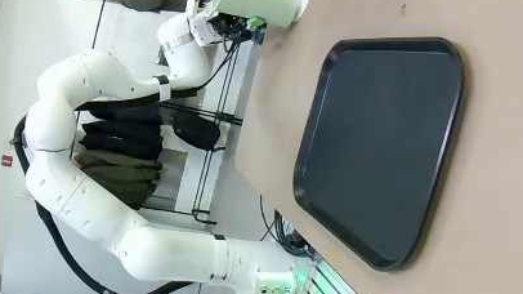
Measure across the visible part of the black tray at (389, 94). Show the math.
True size ≈ 26.4 cm
Edge pixels: (347, 244), (405, 38)
Size in the image = √((405 - 347)² + (244 - 38)²) = 214 px
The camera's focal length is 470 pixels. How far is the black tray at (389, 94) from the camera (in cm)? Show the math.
Depth = focal length × true size / size in the image = 470 × 26.4 / 214 = 58.0 cm
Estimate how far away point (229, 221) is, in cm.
405.4
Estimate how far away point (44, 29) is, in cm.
396.3
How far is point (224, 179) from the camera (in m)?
4.41
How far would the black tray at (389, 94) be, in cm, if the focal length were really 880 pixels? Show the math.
Depth = focal length × true size / size in the image = 880 × 26.4 / 214 = 108.6 cm
